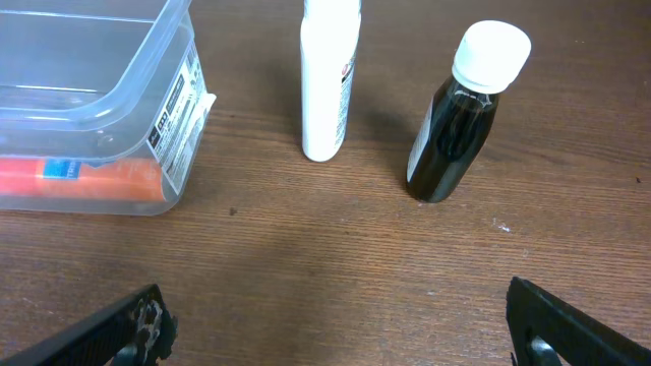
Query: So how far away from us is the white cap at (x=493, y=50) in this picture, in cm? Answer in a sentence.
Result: Relative to the camera, the white cap at (x=493, y=50) sits at a depth of 14.9 centimeters.
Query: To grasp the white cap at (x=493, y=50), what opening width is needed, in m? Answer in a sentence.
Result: To grasp the white cap at (x=493, y=50), the gripper must open about 0.030 meters.
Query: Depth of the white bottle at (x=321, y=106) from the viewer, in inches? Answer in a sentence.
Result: From the viewpoint of this photo, the white bottle at (x=321, y=106) is 8.0 inches away.
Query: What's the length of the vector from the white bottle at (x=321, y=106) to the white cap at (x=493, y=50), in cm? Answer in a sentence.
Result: The straight-line distance between the white bottle at (x=321, y=106) and the white cap at (x=493, y=50) is 9.6 centimeters.
